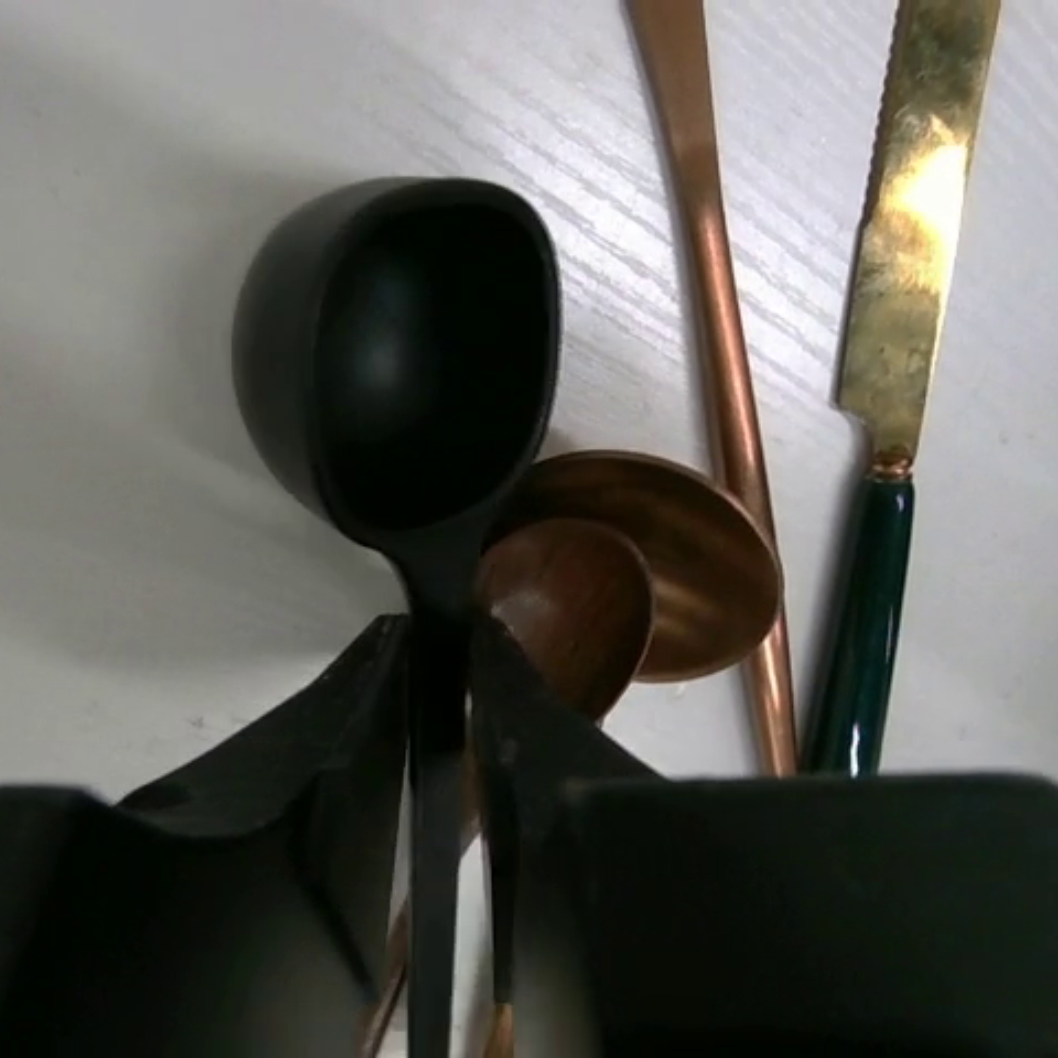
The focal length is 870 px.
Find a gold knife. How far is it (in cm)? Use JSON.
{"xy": [904, 221], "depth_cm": 14.4}
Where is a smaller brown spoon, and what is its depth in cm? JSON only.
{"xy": [565, 609], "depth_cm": 15.0}
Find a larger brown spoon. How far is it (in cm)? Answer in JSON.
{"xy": [695, 552], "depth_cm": 14.6}
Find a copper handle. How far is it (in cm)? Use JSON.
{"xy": [717, 333], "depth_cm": 14.2}
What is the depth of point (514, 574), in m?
0.146
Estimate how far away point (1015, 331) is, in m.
0.157
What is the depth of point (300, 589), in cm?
14.6
